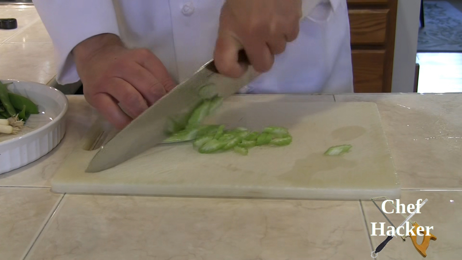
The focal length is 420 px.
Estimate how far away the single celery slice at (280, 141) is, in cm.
71.4
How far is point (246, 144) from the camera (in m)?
0.71
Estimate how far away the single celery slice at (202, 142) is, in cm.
71.5
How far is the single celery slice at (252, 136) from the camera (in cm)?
72.8
